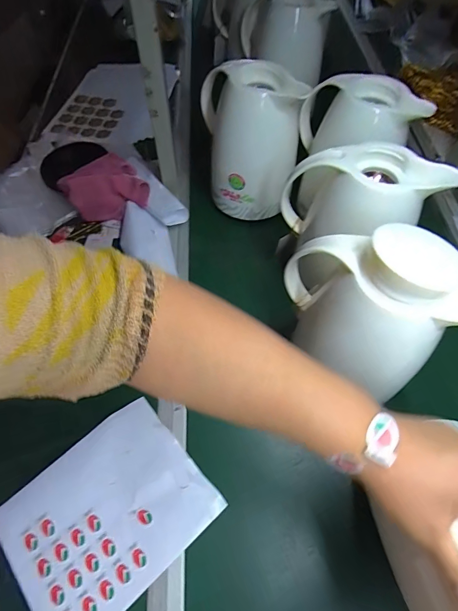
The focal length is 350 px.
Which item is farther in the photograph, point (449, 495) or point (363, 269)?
point (363, 269)

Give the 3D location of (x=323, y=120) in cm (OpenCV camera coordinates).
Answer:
(15.6, -30.4, 58.4)

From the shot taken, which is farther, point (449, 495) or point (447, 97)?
point (447, 97)

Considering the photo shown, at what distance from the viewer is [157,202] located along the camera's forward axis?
2.202 feet

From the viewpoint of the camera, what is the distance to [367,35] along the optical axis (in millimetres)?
1145

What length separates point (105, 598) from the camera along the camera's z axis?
0.396m

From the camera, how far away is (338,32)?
113.1cm

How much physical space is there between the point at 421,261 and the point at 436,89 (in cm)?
76.4

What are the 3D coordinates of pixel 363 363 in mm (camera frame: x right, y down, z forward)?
(151, 66, 398)

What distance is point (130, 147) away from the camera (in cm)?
78.5

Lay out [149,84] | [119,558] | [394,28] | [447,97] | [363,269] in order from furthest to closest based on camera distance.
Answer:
[394,28] > [447,97] > [149,84] > [119,558] > [363,269]

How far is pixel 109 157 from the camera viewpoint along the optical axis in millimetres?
709

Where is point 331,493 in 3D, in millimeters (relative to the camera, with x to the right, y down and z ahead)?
(161, 296, 557)

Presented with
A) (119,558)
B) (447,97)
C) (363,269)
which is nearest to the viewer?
(363,269)

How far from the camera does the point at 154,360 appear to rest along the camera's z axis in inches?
9.61

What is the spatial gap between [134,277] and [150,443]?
30.5 cm

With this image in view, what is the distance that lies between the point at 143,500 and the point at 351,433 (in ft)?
1.050

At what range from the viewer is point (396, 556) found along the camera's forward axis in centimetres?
37.8

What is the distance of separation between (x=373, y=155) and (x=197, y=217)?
0.350 metres

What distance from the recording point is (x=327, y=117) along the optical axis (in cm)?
57.8

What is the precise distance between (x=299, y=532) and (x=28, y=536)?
1.229 ft

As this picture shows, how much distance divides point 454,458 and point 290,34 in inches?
33.93
